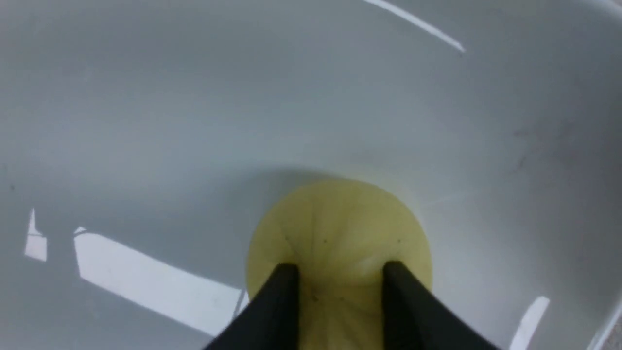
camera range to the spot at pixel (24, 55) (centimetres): 15.8
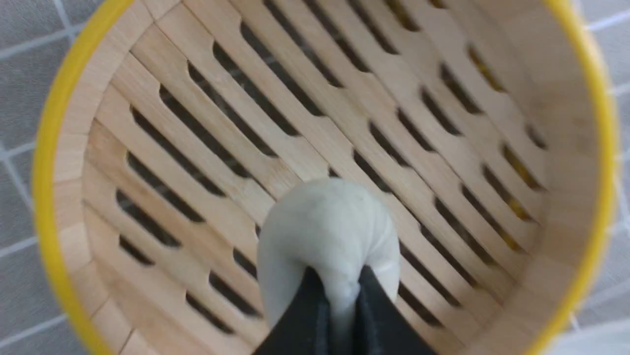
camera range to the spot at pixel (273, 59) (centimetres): 20.1
